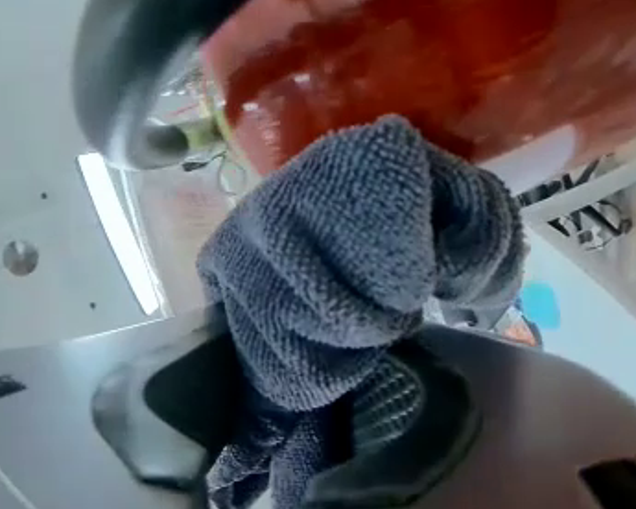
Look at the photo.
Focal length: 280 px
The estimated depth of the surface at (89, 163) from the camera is 1.46 m.
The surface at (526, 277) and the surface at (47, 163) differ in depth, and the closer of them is the surface at (526, 277).
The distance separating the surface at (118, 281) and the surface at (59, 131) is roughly 1.61 m.
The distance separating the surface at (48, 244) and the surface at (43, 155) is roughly 0.82 m.
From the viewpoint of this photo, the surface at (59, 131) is 1.86 m away.
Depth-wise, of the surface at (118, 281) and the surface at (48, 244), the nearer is the surface at (48, 244).
